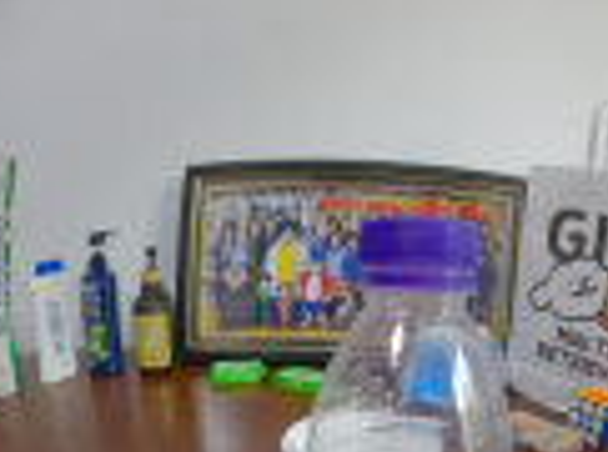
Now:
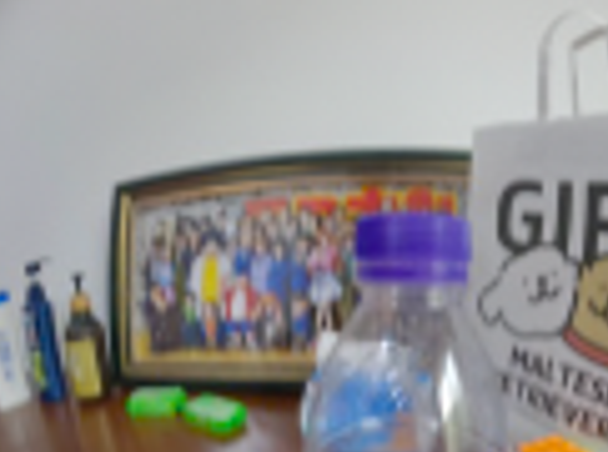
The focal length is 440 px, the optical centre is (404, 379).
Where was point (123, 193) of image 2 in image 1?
[195, 176]
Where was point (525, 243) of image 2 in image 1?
[570, 254]
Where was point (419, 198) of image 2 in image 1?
[468, 210]
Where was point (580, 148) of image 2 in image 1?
out of view
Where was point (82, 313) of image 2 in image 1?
[154, 287]
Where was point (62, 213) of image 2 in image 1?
[110, 190]
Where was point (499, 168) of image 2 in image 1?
[552, 198]
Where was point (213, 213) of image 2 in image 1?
[288, 204]
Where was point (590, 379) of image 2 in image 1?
out of view
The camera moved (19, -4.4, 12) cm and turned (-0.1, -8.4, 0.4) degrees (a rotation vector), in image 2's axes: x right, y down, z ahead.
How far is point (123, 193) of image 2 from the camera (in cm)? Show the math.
In image 1: (195, 176)
Lens distortion: too large to triangulate
Estimated depth ≈ 54.8 cm
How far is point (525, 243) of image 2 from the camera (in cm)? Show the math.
In image 1: (570, 254)
Lens distortion: too large to triangulate
Estimated depth ≈ 40.0 cm
